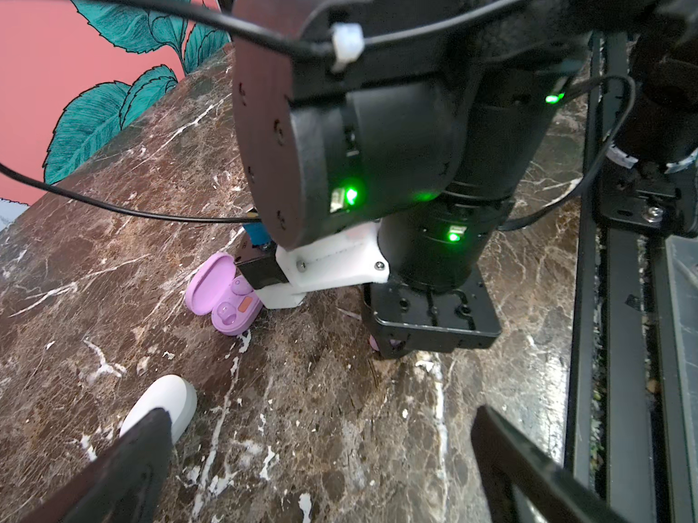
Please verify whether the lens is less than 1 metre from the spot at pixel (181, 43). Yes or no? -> Yes.
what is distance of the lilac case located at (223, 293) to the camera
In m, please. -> 0.289 metres.
